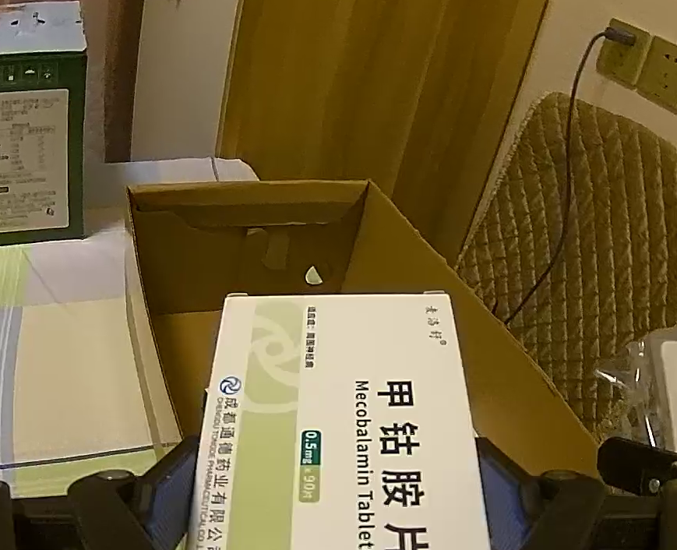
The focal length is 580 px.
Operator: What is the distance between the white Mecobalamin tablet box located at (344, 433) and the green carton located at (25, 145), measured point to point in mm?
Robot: 480 mm
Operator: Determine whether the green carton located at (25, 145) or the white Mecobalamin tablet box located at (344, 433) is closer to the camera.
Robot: the white Mecobalamin tablet box
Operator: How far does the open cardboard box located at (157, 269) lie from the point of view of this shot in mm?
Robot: 467 mm
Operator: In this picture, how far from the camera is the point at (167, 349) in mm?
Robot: 463 mm
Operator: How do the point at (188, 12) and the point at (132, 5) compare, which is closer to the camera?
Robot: the point at (188, 12)
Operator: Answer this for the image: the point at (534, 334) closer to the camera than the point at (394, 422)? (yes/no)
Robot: no
